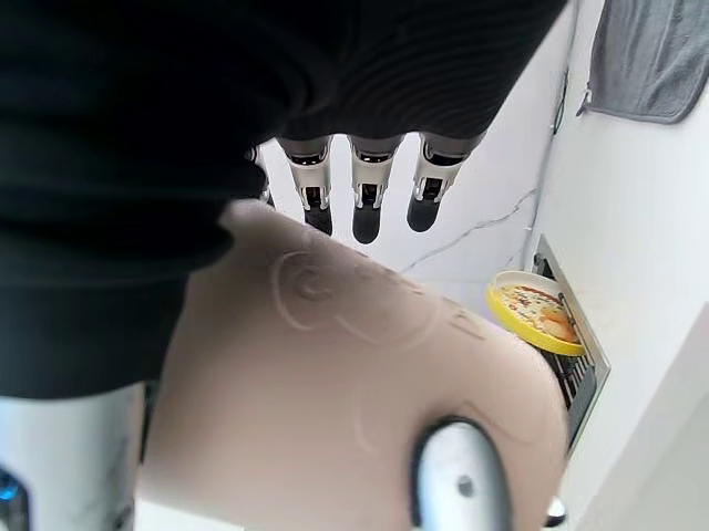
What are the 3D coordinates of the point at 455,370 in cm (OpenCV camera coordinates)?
(2.9, 2.1, 8.5)

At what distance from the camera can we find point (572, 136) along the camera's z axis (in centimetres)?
63.5

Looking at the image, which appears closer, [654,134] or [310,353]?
[310,353]

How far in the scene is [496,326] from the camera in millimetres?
97

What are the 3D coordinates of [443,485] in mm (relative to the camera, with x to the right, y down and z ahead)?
(23, 44, 76)

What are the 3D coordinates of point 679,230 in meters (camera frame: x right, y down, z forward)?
(0.301, -0.046, 0.309)

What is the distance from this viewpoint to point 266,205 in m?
0.090

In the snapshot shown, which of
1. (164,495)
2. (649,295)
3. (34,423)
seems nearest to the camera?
(34,423)

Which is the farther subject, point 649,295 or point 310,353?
point 649,295

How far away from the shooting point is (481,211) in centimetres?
82.7

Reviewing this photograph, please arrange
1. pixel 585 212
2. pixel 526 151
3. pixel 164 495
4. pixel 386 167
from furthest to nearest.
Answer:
pixel 526 151 > pixel 585 212 > pixel 386 167 > pixel 164 495

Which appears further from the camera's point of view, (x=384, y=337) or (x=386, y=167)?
(x=386, y=167)

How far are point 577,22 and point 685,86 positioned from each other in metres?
0.426

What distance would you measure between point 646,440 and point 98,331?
1.530ft

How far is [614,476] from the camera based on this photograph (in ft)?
1.229

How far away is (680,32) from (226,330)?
488mm

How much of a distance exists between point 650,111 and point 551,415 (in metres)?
0.446

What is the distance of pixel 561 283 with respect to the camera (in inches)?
23.60

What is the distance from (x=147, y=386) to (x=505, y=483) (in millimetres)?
76

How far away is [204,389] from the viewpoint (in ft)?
0.243

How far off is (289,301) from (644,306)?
415 millimetres

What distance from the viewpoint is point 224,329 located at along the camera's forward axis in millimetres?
76

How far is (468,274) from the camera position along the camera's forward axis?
0.920m
